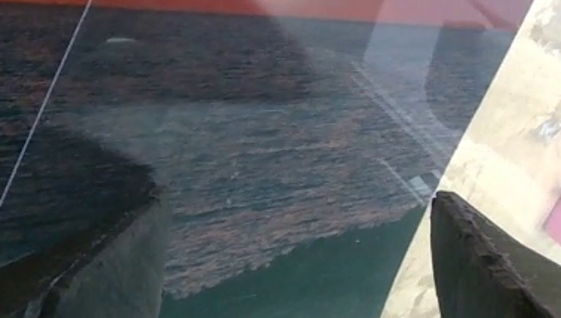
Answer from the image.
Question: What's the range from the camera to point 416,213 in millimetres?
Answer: 221

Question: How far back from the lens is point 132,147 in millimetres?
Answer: 141

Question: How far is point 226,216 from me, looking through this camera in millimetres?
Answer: 170

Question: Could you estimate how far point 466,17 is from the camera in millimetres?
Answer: 171

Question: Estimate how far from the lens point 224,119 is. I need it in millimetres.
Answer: 149

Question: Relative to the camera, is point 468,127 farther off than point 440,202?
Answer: Yes

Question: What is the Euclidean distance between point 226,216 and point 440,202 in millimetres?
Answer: 59

